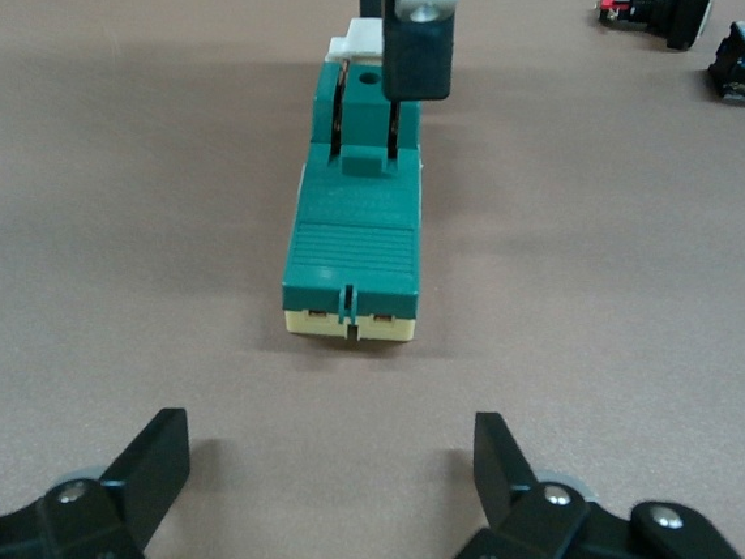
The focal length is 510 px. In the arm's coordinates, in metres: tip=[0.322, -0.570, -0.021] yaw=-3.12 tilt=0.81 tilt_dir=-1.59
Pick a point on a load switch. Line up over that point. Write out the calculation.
Load switch: at (350, 225)
Where the gripper would land: (332, 442)
Offset right in the picture ≈ 0.005 m
Offset up in the picture ≈ 0.058 m
Picture right, in the arm's axes = (cos(yaw), sin(yaw)) = (cos(-3.12), sin(-3.12)) = (-1.000, -0.022)
Picture up, in the arm's axes = (-sin(yaw), cos(yaw)) = (0.022, -1.000)
Move = offset right × picture right + offset up × picture up = 0.005 × (-1.000, -0.022) + 0.058 × (0.022, -1.000) = (-0.004, -0.058) m
New position = tip + move = (0.322, -0.570) + (-0.004, -0.058) = (0.318, -0.628) m
Distance to move = √((-0.004)² + (-0.058)²) = 0.058 m
Lined up before moving (within 0.02 m)? 0.058 ≥ 0.02, so no
